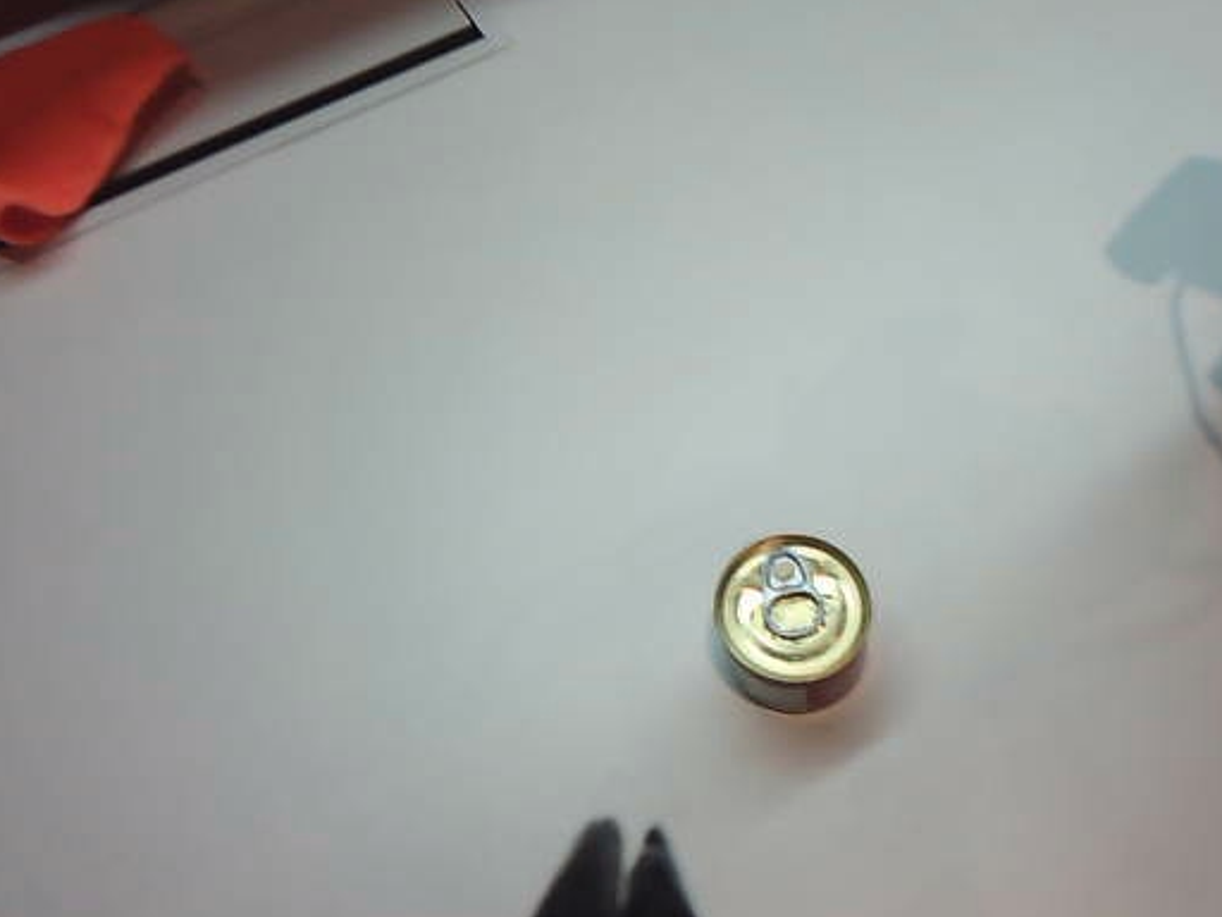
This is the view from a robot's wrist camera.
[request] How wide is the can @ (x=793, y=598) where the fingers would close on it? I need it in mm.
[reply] 49 millimetres
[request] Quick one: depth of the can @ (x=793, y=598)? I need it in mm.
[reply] 342 millimetres
